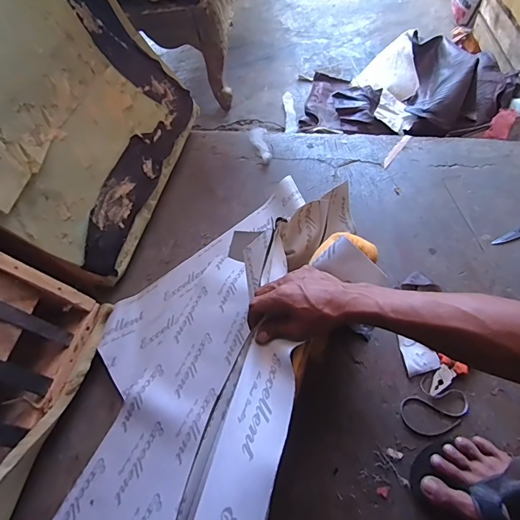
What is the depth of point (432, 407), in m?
0.599
